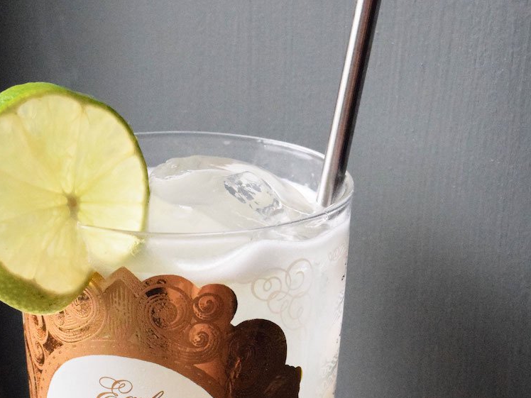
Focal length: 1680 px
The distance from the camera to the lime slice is 37 centimeters.
